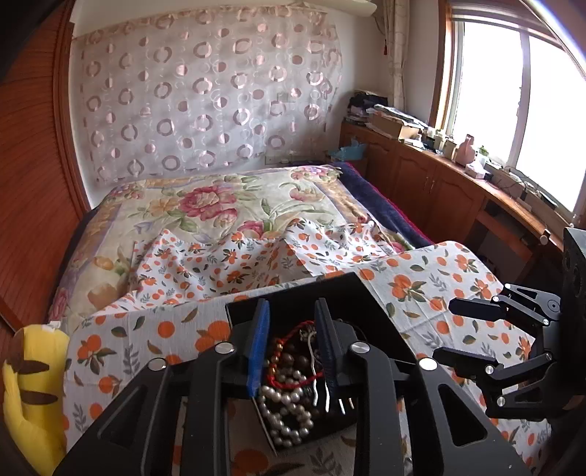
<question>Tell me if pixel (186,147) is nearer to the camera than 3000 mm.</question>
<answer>Yes.</answer>
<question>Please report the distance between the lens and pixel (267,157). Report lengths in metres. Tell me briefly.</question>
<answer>Pixel (267,157) sits 1.937 m from the camera.</answer>
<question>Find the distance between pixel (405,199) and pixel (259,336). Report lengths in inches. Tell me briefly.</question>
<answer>A string stretched from pixel (405,199) to pixel (259,336) would measure 66.0 in.</answer>
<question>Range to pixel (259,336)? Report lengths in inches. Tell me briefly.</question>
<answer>The range from the camera to pixel (259,336) is 3.6 in.</answer>
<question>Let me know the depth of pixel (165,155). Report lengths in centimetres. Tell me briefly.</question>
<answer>From where the picture was taken, pixel (165,155) is about 155.3 cm away.</answer>
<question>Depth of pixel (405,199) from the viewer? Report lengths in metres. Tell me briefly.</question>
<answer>Looking through the camera, pixel (405,199) is about 1.483 m away.</answer>
